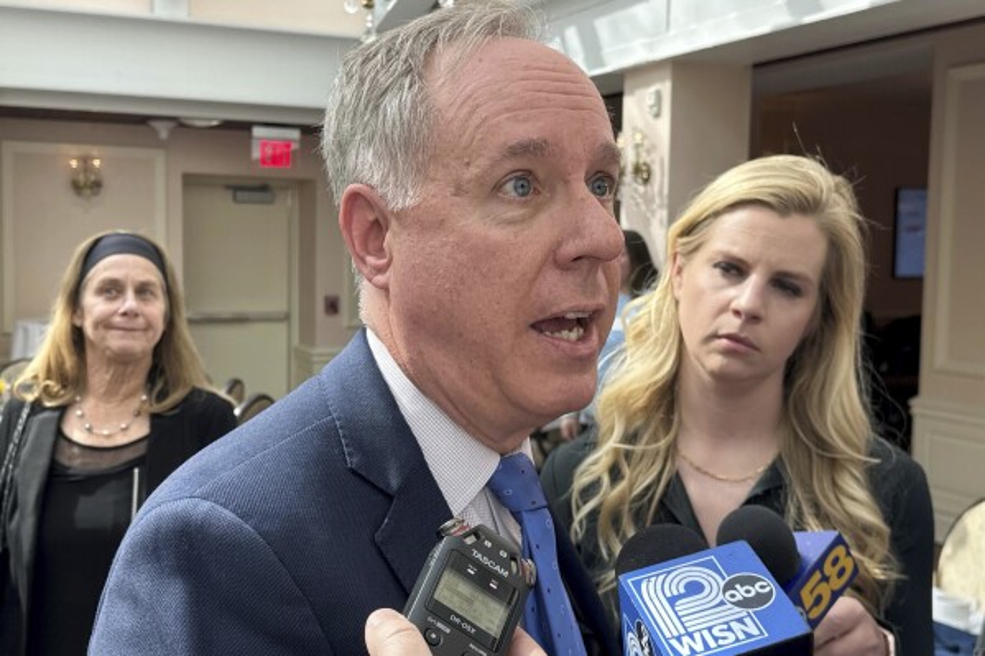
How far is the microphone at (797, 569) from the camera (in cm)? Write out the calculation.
Edges: (736, 509), (837, 599)
Physical size across the view ≈ 15.3 cm
Apparent size = √((837 - 736)² + (599 - 509)²) = 135 px
Focal length ≈ 970 px
Distance = focal length · physical size / apparent size = 970 · 15.3 / 135 = 109.9 cm
